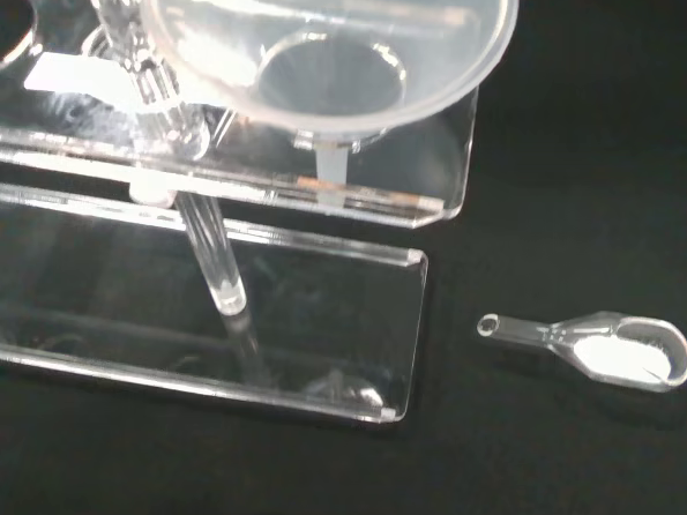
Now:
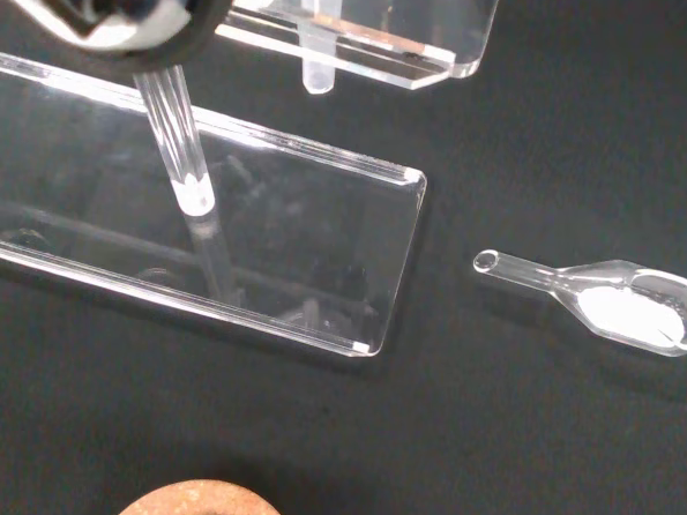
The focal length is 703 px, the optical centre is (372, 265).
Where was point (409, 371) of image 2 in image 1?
[432, 429]
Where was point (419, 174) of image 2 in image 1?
[421, 254]
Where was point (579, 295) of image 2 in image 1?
[573, 346]
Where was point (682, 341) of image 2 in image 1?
[669, 377]
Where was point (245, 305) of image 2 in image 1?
[280, 386]
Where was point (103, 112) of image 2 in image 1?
[143, 233]
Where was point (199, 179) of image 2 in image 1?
[233, 284]
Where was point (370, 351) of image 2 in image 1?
[396, 415]
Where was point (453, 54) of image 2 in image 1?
[442, 201]
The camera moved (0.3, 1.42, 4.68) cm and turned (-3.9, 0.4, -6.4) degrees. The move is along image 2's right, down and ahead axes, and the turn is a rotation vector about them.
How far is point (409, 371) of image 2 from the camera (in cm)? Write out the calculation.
Same point in image 1: (432, 429)
Lens distortion: small
With the camera's turn undone = (432, 429) rotated by (3.9, -0.4, 6.4) degrees = (411, 385)
Parallax in y = 385 - 371 = 14 px
Pixels from centre = 385 - 265 = 120 px
Depth = (focal length * move down - pixels from centre * move ahead) / parallax = (703 * 1.42 - 120 * 4.68) / 14 = (998.26 - 561.6) / 14 = 436.66 / 14 = 31.2 cm
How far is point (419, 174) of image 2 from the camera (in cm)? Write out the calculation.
Same point in image 1: (421, 254)
Lens distortion: small
With the camera's turn undone = (421, 254) rotated by (3.9, -0.4, 6.4) degrees = (420, 211)
Parallax in y = 211 - 174 = 37 px
Pixels from centre = 211 - 265 = -54 px
Depth = (focal length * move down - pixels from centre * move ahead) / parallax = (703 * 1.42 - (-54) * 4.68) / 37 = (998.26 - (-252.72)) / 37 = 1250.98 / 37 = 33.8 cm
